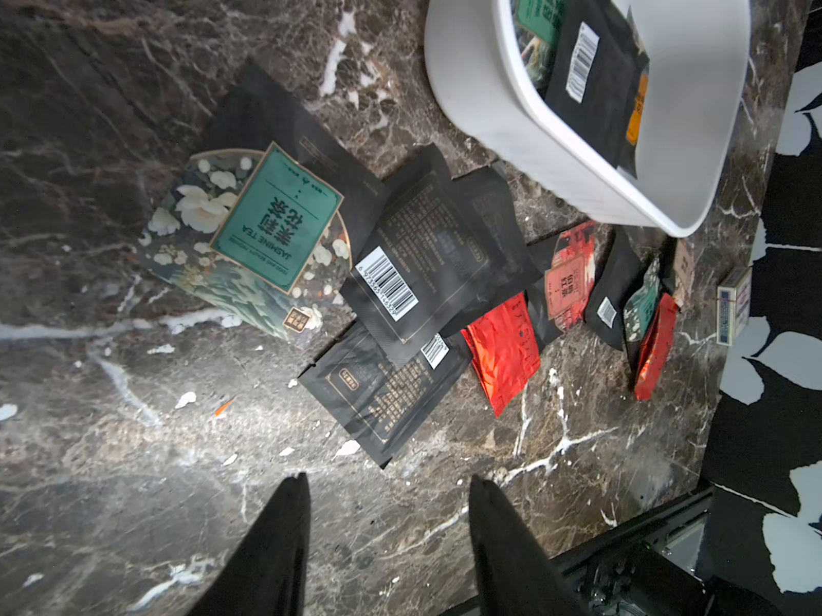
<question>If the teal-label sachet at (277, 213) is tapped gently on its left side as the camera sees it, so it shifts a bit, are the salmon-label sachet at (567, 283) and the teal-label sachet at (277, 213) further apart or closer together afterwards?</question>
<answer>closer together</answer>
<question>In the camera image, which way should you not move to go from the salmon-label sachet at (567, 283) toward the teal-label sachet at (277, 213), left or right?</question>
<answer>right</answer>
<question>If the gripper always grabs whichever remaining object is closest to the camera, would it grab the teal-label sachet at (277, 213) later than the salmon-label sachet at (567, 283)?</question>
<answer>no</answer>
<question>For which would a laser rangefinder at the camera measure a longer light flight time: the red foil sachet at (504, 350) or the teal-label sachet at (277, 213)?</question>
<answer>the red foil sachet</answer>
